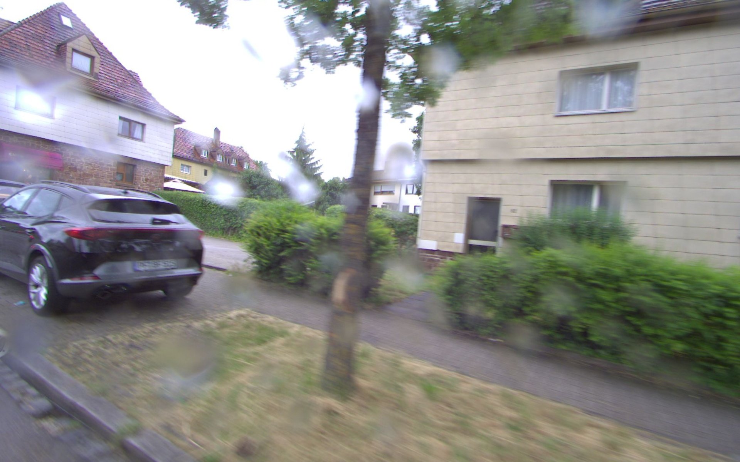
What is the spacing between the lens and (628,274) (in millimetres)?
4528

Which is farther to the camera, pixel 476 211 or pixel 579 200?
pixel 476 211

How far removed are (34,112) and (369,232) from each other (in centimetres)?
2410

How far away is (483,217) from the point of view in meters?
10.7

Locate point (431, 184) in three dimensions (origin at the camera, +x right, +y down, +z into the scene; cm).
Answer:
(176, -161, 1125)

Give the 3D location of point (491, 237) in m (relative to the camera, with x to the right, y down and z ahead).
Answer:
(3.33, -0.10, 10.57)

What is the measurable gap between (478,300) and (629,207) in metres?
5.78

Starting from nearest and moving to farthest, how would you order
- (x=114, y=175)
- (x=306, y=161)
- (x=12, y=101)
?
1. (x=12, y=101)
2. (x=114, y=175)
3. (x=306, y=161)

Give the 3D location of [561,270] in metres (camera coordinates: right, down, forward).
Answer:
(2.44, 0.37, 4.89)

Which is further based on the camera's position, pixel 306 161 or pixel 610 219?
pixel 306 161

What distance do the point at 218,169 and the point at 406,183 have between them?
28.9 metres

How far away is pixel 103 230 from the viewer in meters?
4.29

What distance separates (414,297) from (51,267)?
5613mm

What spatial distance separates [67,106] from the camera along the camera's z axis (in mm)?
19999

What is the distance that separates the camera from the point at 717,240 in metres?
8.04

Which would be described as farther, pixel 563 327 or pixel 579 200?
pixel 579 200

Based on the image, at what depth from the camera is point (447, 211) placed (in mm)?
10995

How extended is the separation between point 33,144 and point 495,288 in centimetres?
2387

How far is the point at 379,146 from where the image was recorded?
2.86 m

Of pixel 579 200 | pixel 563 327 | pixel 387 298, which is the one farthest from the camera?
pixel 579 200

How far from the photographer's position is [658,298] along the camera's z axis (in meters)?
4.28

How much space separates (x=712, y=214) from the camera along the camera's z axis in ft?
26.6

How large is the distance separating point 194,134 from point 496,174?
5803cm
